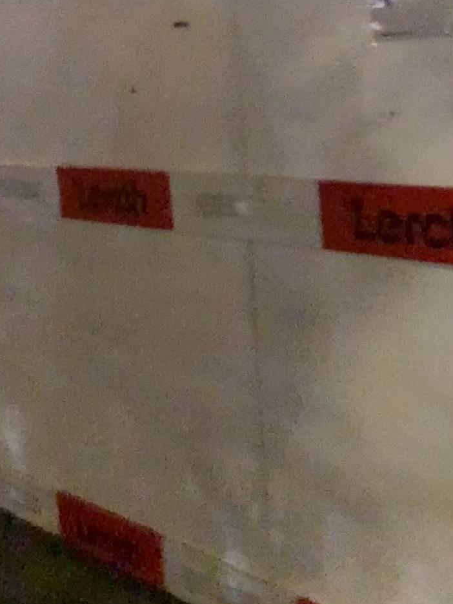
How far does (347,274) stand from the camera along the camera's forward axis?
85.4 inches

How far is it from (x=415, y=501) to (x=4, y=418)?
1.70 m

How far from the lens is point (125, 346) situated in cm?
286

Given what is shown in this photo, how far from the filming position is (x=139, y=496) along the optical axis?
2944 millimetres

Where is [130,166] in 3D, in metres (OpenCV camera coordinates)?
(-0.25, -0.35, 2.67)

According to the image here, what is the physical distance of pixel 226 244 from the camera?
8.04 ft

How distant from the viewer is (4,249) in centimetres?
326

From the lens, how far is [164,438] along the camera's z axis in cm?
281

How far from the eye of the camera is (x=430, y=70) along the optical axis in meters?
1.91

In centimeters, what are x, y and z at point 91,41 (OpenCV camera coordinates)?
(-35, -68, 268)

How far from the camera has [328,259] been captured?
2.20 meters

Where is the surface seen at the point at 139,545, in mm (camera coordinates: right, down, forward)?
(-234, 658, 2936)

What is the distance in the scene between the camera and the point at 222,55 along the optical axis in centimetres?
233
